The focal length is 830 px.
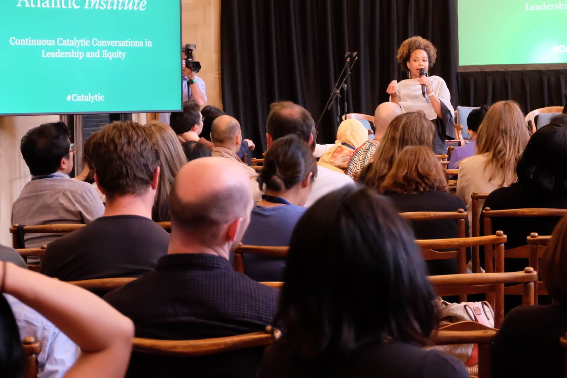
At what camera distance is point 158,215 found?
132 inches

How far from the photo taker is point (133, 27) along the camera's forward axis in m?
5.92

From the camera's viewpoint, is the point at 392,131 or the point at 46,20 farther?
the point at 46,20

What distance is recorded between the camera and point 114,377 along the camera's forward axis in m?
1.26

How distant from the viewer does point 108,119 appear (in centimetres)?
868

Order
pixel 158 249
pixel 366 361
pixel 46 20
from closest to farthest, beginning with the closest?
1. pixel 366 361
2. pixel 158 249
3. pixel 46 20

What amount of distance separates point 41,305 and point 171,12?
514 cm

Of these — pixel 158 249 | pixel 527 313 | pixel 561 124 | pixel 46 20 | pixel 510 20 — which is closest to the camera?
pixel 527 313

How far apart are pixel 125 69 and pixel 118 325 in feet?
16.0

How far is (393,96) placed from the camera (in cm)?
789

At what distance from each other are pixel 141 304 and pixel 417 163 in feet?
6.55

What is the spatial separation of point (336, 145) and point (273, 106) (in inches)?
36.8

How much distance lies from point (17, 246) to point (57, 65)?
2615mm

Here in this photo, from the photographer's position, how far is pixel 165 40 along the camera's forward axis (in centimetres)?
605

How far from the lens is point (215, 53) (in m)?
10.1

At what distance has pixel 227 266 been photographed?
177 cm

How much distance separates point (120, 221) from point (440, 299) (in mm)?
1065

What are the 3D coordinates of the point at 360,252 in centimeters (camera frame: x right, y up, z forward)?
(11, -9, 118)

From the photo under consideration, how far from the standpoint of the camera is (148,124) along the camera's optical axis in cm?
324

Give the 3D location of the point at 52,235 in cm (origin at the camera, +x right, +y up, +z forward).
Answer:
(-94, -19, 347)

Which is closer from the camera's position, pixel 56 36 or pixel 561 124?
pixel 561 124

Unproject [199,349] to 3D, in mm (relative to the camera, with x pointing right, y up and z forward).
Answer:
(-154, -294, 1544)

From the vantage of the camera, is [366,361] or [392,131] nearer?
[366,361]
